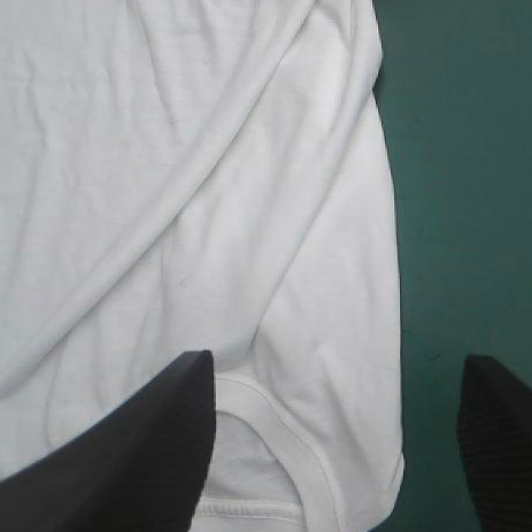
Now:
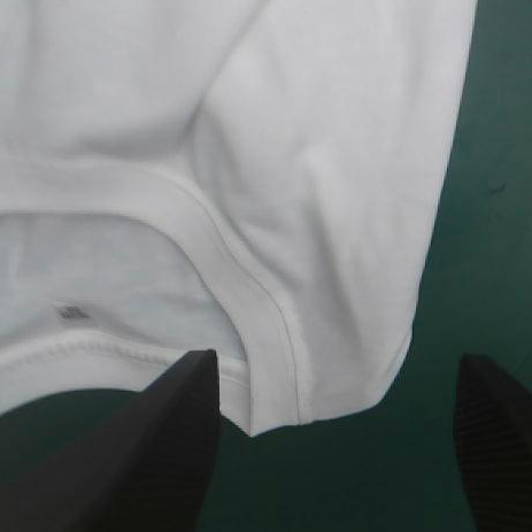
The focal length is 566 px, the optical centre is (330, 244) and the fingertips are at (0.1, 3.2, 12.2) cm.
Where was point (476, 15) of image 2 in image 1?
[398, 260]
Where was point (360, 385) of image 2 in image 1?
[375, 500]
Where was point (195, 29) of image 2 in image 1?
[251, 290]
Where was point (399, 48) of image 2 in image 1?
[360, 283]
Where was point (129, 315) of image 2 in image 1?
[221, 477]
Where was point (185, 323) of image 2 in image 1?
[259, 480]
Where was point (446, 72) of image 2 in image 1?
[388, 292]
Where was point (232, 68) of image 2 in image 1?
[272, 307]
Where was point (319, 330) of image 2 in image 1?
[344, 468]
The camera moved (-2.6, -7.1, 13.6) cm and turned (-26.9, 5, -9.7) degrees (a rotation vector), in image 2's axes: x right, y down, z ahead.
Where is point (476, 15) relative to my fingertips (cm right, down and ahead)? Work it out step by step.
In image 1: (398, 260)
Lens distortion: small
With the camera's turn undone = (398, 260) rotated by (26.9, -5, 9.7) degrees = (372, -13)
Parallax in x = 372 − 476 = -104 px
Pixels from centre = 372 − 330 = 42 px
Depth = (focal length × move right − pixels from centre × move ahead) / parallax = (566 × (-2.6) − 42 × 13.6) / (-104) = (-1471.6 − 571.2) / (-104) = -2042.8 / (-104) = 19.6 cm
Right of the camera = (x − centre x) × depth / focal length = (476 − 330) × 19.6 / 566 = 5.1 cm
Down from the camera = (y − centre y) × depth / focal length = (15 − 244) × 19.6 / 566 = -7.9 cm
From the fingertips = (right, down, depth) − fingertips = (5.1, -7.9, 19.6) − (0.1, 3.2, 12.2) = (5.0, -11.1, 7.4) cm
Would closing now pinch that exact spot? no
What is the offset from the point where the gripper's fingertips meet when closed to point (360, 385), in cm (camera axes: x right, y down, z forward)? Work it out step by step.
In image 1: (375, 500)
Lens distortion: small
With the camera's turn undone = (375, 500) rotated by (26.9, -5, 9.7) degrees = (305, 219)
Parallax in y = 219 − 385 = -166 px
Pixels from centre = 219 − 244 = -25 px
Depth = (focal length × move down − pixels from centre × move ahead) / parallax = (566 × (-7.1) − (-25) × 13.6) / (-166) = (-4018.6 − (-340)) / (-166) = -3678.6 / (-166) = 22.2 cm
Right of the camera = (x − centre x) × depth / focal length = (360 − 330) × 22.2 / 566 = 1.2 cm
Down from the camera = (y − centre y) × depth / focal length = (385 − 244) × 22.2 / 566 = 5.5 cm
From the fingertips = (right, down, depth) − fingertips = (1.2, 5.5, 22.2) − (0.1, 3.2, 12.2) = (1.1, 2.3, 10.0) cm
Would closing now pinch that exact spot? no
